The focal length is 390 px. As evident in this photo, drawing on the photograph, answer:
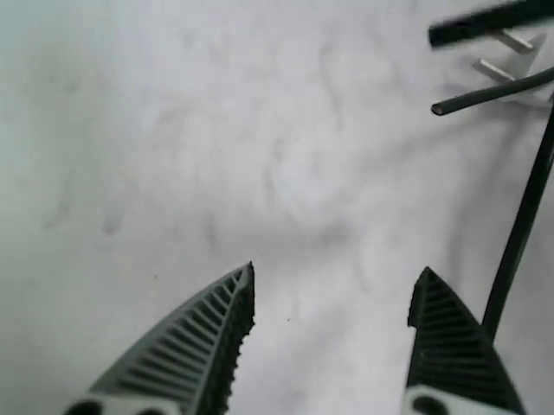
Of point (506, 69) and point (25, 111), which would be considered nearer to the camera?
point (506, 69)

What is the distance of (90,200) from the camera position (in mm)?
151

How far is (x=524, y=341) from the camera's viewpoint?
137 millimetres

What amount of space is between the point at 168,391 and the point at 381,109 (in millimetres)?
108

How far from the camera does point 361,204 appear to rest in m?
0.139

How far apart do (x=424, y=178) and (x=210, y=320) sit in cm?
8.7

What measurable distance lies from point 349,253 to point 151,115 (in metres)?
0.088

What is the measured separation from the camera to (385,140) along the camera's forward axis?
0.448 ft

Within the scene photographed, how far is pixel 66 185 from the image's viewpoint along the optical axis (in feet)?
0.498

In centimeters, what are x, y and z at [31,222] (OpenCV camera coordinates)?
(-9.2, 0.8, 15.4)

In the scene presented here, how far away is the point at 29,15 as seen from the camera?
0.492 feet

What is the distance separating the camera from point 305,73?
0.139 meters

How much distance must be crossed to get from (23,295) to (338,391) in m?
0.127

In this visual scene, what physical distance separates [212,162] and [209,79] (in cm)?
3.0

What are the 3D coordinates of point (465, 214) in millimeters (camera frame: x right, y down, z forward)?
(67, 4, 135)

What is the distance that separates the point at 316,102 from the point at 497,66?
61 millimetres

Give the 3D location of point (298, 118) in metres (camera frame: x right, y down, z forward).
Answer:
(0.011, -0.030, 0.140)

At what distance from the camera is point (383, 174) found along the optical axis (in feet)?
0.451

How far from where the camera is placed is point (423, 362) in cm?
8.4
